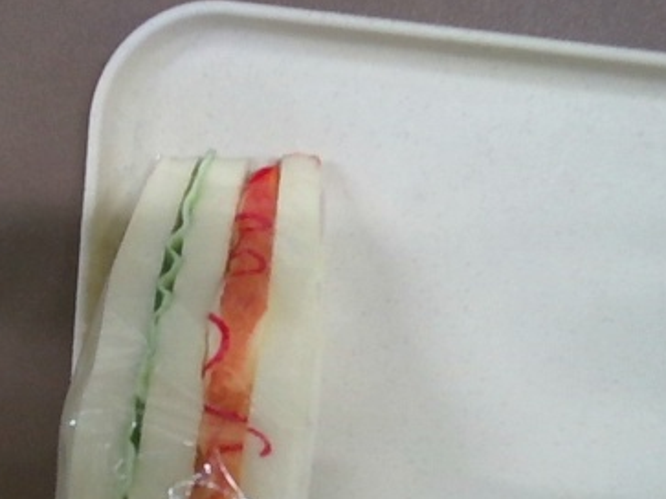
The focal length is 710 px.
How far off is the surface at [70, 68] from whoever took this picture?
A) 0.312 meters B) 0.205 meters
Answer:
B
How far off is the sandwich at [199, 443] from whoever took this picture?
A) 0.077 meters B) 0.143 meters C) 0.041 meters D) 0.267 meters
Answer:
B
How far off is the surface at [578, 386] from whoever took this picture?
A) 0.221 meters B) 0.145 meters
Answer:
A
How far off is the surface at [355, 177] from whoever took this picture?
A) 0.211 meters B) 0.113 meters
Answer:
A
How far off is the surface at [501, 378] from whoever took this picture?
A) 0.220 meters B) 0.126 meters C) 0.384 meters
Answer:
A
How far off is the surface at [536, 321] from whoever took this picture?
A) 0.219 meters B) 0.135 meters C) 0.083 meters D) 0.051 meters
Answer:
A
